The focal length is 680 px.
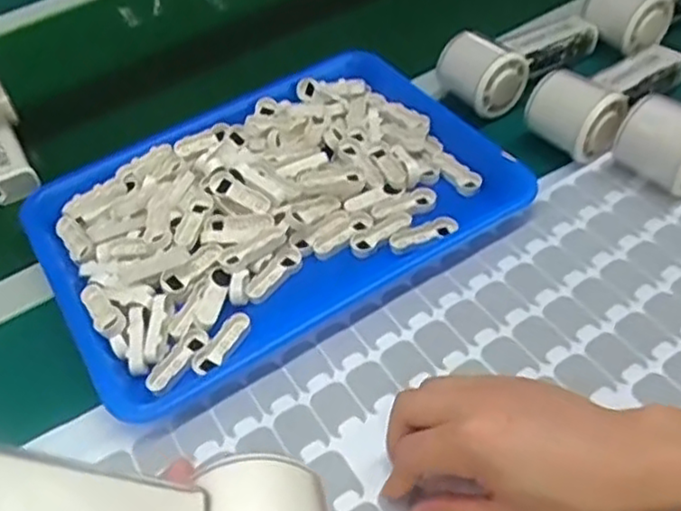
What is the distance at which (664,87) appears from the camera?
1.902 ft

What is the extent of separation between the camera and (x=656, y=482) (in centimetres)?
29.9

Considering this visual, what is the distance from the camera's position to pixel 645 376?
15.96 inches

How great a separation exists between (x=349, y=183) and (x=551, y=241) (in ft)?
0.508

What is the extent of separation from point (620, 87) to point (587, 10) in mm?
167

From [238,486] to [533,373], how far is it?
0.239 meters

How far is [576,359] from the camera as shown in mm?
421

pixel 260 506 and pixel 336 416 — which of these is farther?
pixel 336 416

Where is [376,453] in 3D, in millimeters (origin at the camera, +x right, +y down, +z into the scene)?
(21, 114, 390)

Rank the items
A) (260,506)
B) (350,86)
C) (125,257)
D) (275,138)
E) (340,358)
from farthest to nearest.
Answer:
(350,86), (275,138), (125,257), (340,358), (260,506)

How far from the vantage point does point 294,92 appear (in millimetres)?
616

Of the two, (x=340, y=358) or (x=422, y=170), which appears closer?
(x=340, y=358)

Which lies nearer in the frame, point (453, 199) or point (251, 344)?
point (251, 344)

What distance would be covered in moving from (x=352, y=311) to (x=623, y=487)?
8.22 inches

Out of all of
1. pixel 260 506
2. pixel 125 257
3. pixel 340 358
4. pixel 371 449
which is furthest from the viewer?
pixel 125 257

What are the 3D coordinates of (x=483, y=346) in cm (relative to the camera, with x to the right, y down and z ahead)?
(9.1, 5.8, 43.4)

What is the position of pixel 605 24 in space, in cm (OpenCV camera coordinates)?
(26.7, -23.2, 68.3)

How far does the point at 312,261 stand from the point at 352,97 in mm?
187

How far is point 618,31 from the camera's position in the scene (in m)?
0.685

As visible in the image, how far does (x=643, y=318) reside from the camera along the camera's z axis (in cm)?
43.5

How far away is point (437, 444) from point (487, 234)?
204 mm

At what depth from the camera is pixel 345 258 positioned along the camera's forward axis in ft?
1.614

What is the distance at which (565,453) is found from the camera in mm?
306
